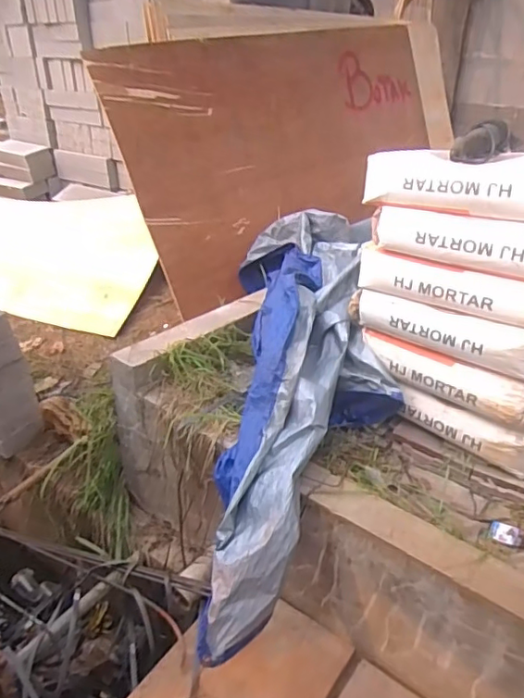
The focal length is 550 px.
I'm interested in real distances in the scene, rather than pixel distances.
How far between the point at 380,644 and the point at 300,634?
0.720 feet

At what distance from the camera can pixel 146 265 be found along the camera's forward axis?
2850 mm

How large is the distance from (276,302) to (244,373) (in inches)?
13.48

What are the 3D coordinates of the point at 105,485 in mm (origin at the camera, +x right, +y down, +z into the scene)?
(-561, 488, 1962)

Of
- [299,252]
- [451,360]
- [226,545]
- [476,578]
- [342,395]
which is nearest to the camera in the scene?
[476,578]

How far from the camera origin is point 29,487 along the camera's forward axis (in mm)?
1940

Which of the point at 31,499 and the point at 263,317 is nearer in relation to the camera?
the point at 263,317

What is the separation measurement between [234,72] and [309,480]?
1.76 metres

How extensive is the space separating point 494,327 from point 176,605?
119.2 centimetres

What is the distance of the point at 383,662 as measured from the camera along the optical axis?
141.5cm

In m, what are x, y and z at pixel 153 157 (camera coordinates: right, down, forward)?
(-0.421, -0.741, 2.125)

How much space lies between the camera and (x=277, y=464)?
140.5 cm

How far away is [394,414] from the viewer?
1642mm

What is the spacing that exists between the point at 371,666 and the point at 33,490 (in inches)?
49.29

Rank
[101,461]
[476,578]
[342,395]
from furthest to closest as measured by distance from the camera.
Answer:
[101,461] → [342,395] → [476,578]

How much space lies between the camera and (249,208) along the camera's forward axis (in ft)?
8.20

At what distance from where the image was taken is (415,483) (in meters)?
1.47

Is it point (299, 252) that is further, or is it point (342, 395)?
point (299, 252)

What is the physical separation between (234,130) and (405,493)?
1.69 meters

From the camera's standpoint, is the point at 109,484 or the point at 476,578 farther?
the point at 109,484

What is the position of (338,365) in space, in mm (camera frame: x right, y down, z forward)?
(224, 48, 1611)

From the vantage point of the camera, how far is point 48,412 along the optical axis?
7.230 feet

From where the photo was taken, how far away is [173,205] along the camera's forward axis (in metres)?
2.23
